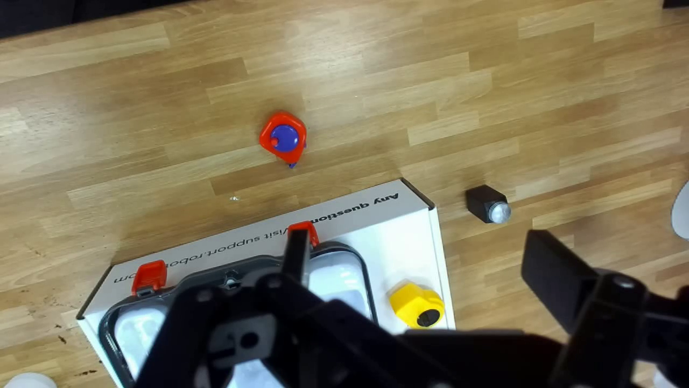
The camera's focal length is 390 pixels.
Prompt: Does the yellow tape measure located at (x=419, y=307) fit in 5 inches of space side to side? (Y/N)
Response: Y

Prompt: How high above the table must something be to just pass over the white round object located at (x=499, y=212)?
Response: 2.8 inches

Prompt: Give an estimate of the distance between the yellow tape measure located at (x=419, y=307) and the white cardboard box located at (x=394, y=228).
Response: 4.2 inches

